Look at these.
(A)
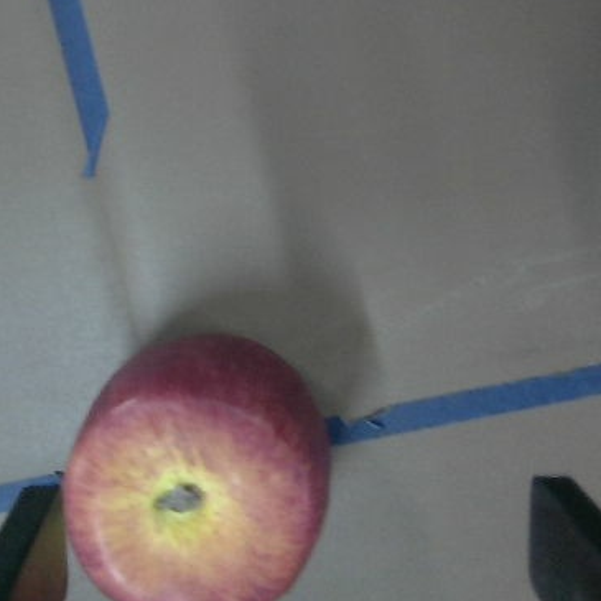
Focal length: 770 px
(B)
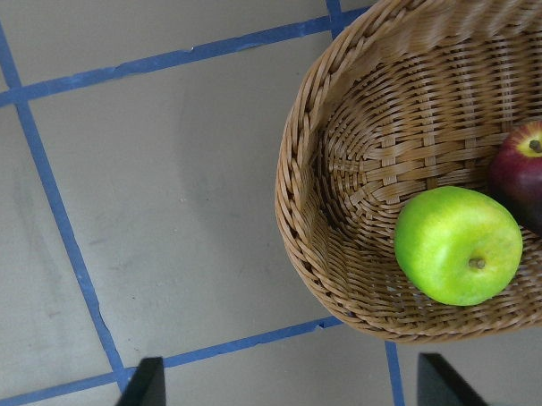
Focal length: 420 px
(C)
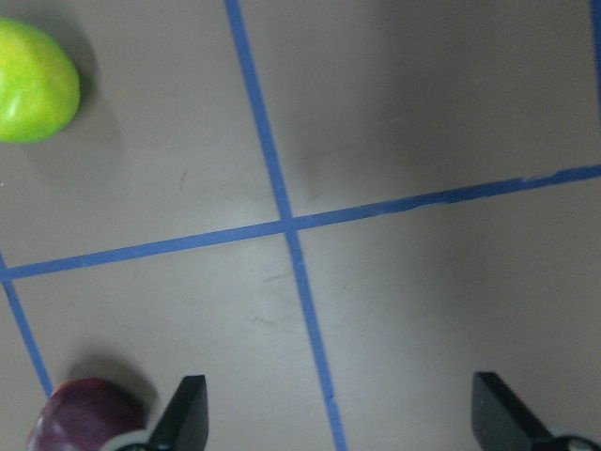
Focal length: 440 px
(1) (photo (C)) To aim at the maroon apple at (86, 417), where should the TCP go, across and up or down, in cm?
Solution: Roughly 17.6 cm left and 10.3 cm down.
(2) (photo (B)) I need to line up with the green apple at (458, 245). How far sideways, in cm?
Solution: 11.9 cm right, approximately.
